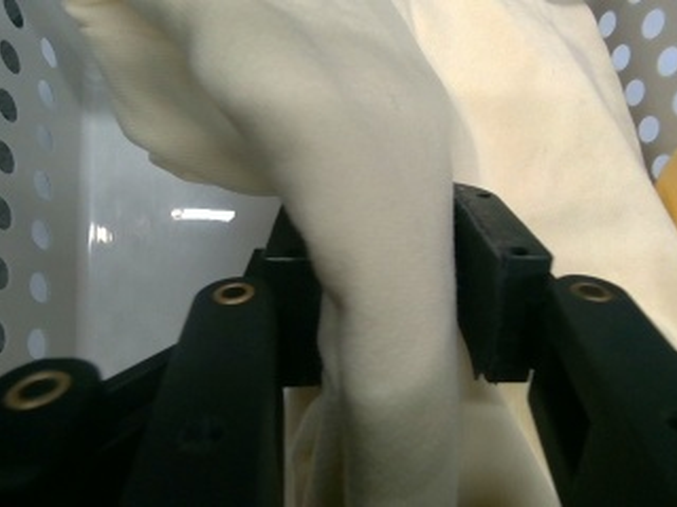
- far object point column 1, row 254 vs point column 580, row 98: point column 580, row 98
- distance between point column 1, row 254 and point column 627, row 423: 12.7 cm
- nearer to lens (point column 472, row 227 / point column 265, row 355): point column 265, row 355
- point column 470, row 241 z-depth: 9.1 cm
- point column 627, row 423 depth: 5.0 cm
